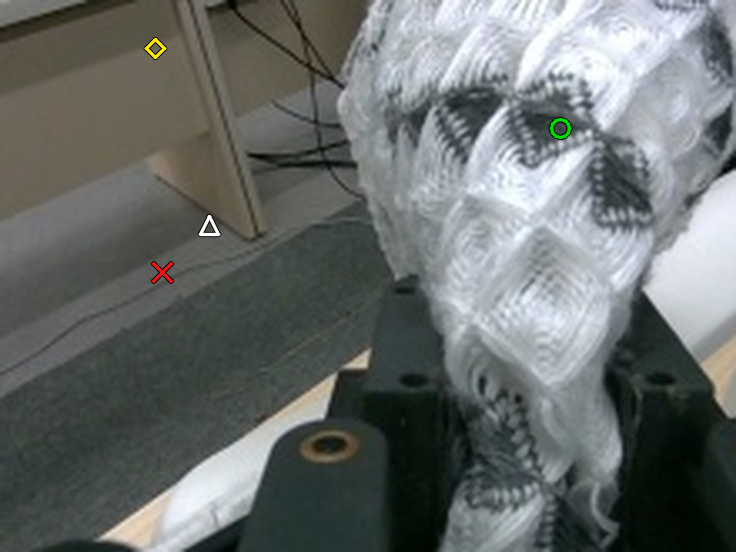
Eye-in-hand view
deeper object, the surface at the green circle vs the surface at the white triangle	The surface at the white triangle
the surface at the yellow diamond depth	156cm
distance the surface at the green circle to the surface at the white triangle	199cm
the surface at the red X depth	187cm
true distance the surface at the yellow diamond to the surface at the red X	57cm
